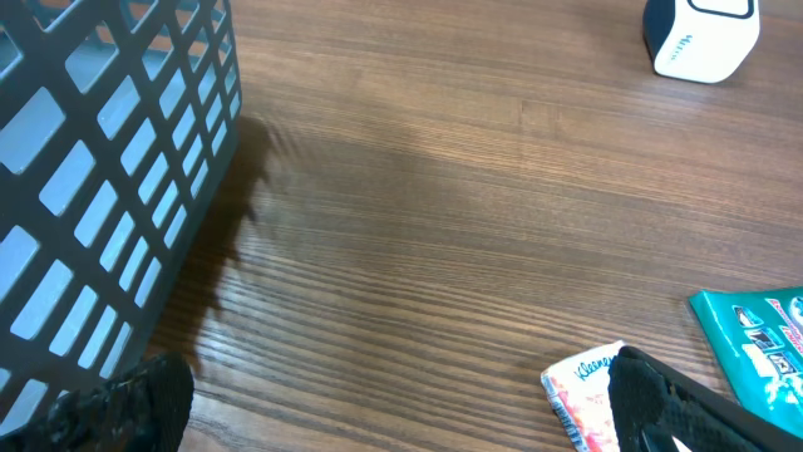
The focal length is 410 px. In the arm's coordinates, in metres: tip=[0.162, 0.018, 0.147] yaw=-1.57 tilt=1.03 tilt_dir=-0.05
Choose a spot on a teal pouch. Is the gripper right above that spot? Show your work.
Teal pouch: at (750, 322)
Spot straight below the gripper: (372, 440)
Offset right in the image ≈ 0.258 m
Offset up in the image ≈ 0.076 m
Image right, in the arm's axes = (cos(yaw), sin(yaw)) = (cos(-1.57), sin(-1.57)) = (0.001, -1.000)
Image up, in the arm's axes = (-sin(yaw), cos(yaw)) = (1.000, 0.001)
Move = offset right × image right + offset up × image up = 0.258 × (0.001, -1.000) + 0.076 × (1.000, 0.001) = (0.076, -0.258) m
Target = tip + move = (0.162, 0.018) + (0.076, -0.258) = (0.238, -0.240) m
Distance to move = √(0.076² + (-0.258)²) = 0.269 m
Lined up (within 0.02 m)? 0.269 ≥ 0.02, so no
